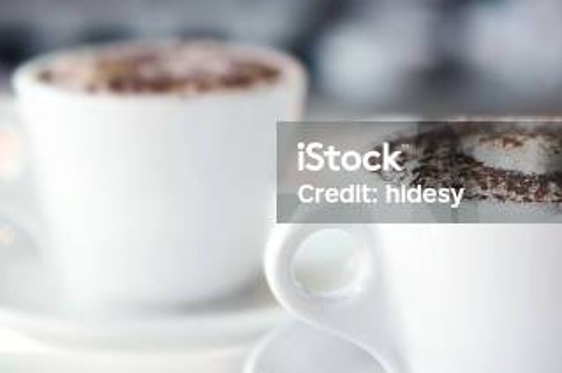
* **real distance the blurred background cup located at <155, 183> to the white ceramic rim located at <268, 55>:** 78 mm
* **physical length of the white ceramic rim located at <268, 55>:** 94 mm
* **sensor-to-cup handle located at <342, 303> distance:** 540 mm
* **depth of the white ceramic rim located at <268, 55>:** 693 mm
